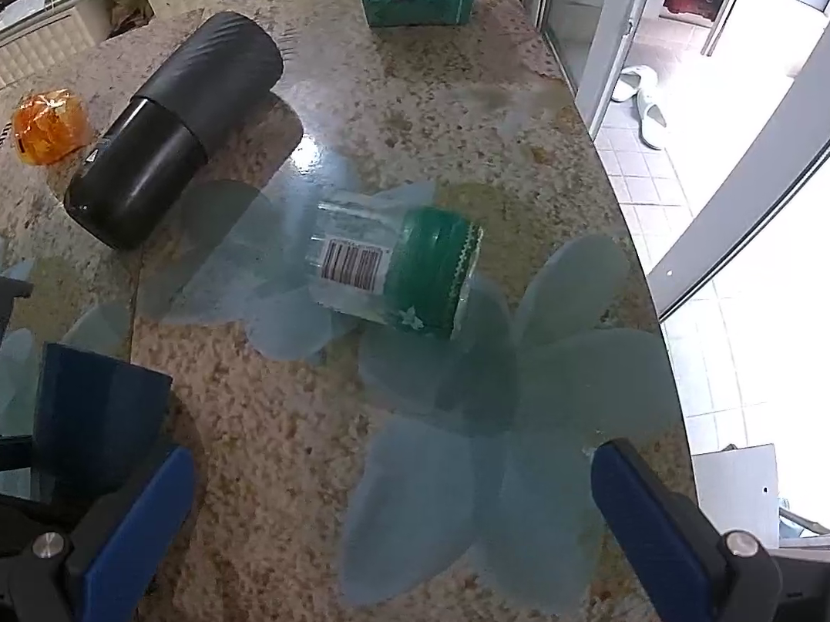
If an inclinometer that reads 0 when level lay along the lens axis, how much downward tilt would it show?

68 deg

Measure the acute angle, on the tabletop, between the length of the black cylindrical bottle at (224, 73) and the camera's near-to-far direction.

30 deg

